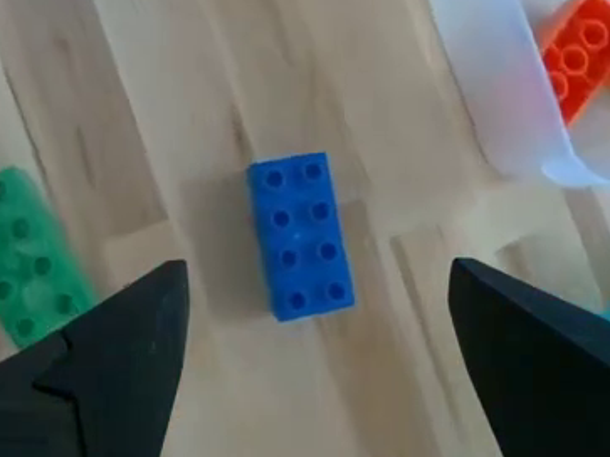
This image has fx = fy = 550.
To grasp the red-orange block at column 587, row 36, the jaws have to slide right.
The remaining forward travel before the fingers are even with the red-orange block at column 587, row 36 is 16 centimetres.
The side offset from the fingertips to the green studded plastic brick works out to 11 centimetres left.
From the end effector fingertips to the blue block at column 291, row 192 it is 11 centimetres.
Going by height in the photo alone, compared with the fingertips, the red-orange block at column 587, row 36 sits higher.
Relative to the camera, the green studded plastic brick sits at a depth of 20 centimetres.
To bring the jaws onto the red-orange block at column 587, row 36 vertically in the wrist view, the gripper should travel 3 centimetres up.
